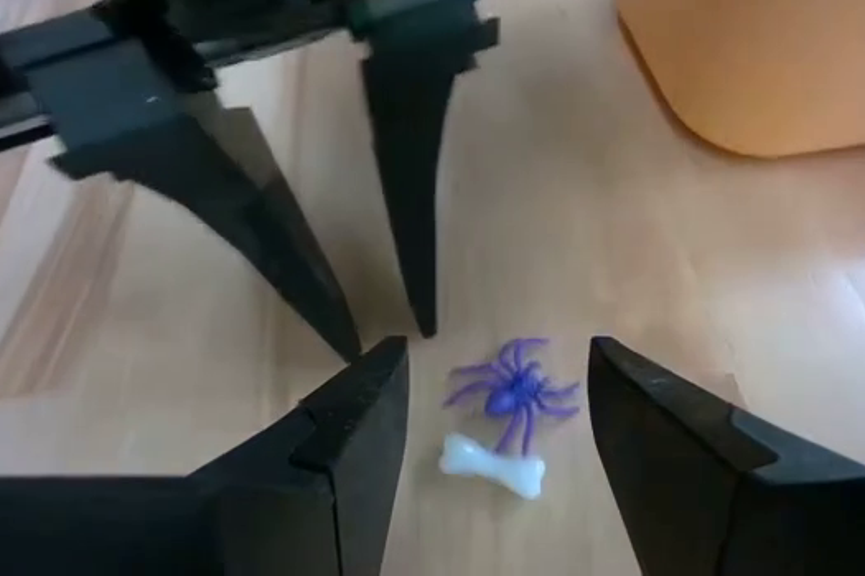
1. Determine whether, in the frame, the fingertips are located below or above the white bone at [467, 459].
The fingertips appear above the white bone at [467, 459] in the frame.
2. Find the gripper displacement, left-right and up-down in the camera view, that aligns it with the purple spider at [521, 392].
I'd say 0.6 cm to the right and 2.1 cm down.
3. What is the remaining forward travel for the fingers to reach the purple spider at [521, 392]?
About 2.4 cm.
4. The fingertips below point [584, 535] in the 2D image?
No.
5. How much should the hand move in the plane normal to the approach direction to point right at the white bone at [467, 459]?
Go 0.8 cm to the left and 3.2 cm down.
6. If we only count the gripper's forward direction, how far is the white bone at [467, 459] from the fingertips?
The white bone at [467, 459]: 1.0 cm.
